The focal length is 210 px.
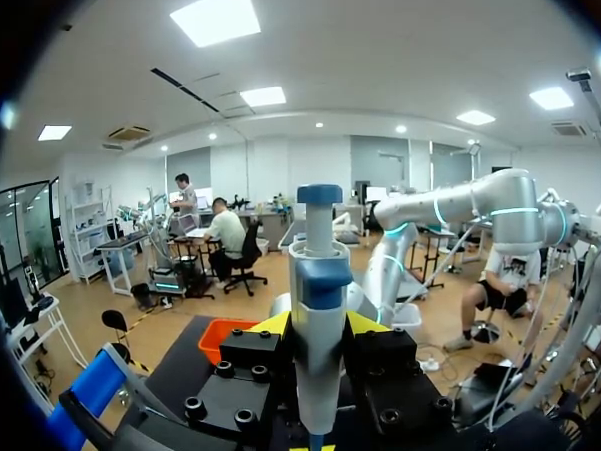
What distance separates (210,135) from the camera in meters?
4.160

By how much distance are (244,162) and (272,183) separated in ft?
3.321

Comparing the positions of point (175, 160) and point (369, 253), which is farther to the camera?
point (175, 160)

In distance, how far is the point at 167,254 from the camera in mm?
2601

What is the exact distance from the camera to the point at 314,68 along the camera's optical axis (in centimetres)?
197.3

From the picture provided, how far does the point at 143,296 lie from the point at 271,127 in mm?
3881

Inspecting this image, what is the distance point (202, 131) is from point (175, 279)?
117.80 inches

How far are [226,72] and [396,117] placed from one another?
3.065 metres

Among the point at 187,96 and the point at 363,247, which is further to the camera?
the point at 363,247

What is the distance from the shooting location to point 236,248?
242.6 cm

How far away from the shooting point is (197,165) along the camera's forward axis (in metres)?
5.407

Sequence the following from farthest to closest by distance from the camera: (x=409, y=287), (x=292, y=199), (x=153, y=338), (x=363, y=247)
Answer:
(x=292, y=199) > (x=363, y=247) > (x=409, y=287) > (x=153, y=338)

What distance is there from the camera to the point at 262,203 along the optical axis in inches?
163.94

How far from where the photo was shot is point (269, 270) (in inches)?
125.38

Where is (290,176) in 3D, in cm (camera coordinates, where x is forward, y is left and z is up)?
(525.1, 25.8, 123.1)

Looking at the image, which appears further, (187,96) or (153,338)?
(187,96)

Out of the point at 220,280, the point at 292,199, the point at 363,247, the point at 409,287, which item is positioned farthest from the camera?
the point at 292,199

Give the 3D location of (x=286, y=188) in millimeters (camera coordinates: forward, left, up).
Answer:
(5190, 349, 912)

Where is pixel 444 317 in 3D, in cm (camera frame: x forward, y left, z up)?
(164.0, -144.5, -92.9)

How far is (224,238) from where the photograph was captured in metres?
2.386

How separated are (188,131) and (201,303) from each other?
320.4 cm

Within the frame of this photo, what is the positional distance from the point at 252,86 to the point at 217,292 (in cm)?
274.0

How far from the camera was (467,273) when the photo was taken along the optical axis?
8.125 ft
